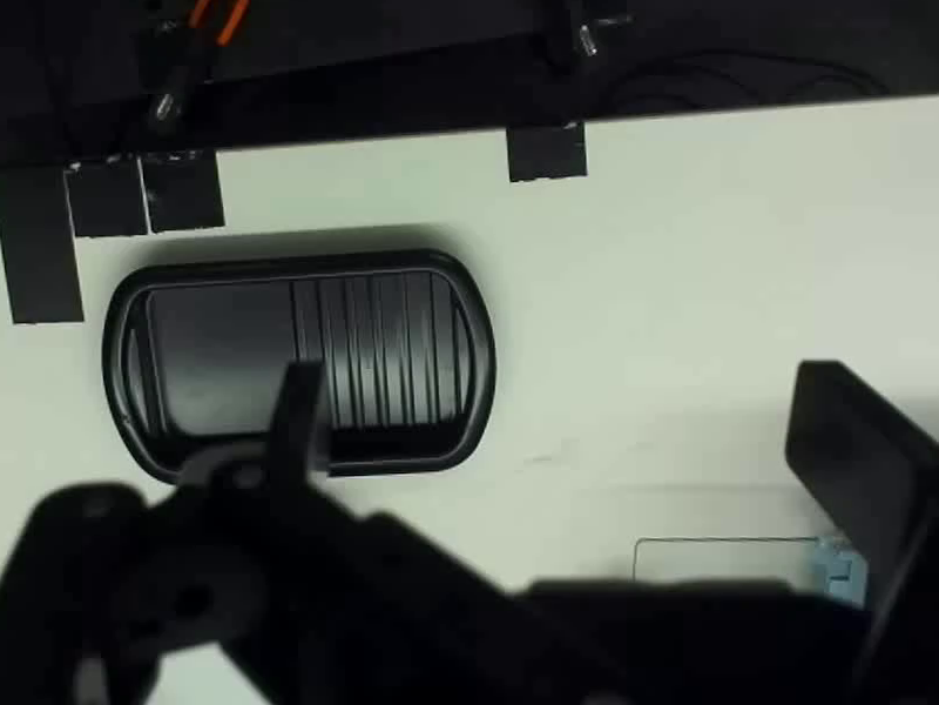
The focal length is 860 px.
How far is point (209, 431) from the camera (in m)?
0.61
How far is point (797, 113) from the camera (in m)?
0.54
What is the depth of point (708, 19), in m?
1.23
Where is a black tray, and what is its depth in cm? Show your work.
Position in the image: (375, 313)
Edge pixels: (105, 377), (494, 357)
Apparent size = √((494 - 105)² + (377 - 357)²) = 390 px
Actual size ≈ 26.1 cm
Distance from the camera = focal length · actual size / apparent size = 860 · 26.1 / 390 = 57.6 cm
